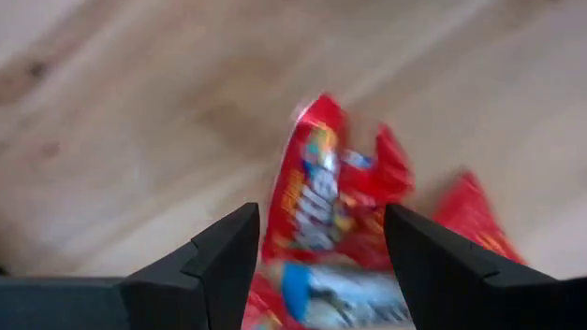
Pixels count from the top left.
Depth to the blue-and-white bar at (338, 290), please. -> 5.4 inches
Is the red packet at (319, 195) or is point (561, 243) the farther one from the camera? -> Point (561, 243)
Distance of point (379, 212) from the lens? -> 4.7 inches
How far from the blue-and-white bar at (338, 290) is the red packet at (319, 195)? -> 2.0 inches
What's the depth of point (63, 270) in this frame? -> 5.1 inches
How far away does point (401, 81) sit from the point where this was shot? -> 4.8 inches
What distance is there between point (401, 81) and point (63, 270)? -> 6.4 inches
